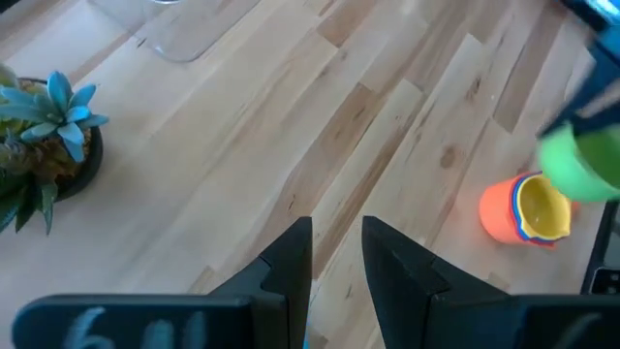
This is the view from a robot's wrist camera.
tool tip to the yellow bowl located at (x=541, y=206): 354 mm
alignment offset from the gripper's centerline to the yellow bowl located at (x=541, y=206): right by 252 mm / down by 97 mm
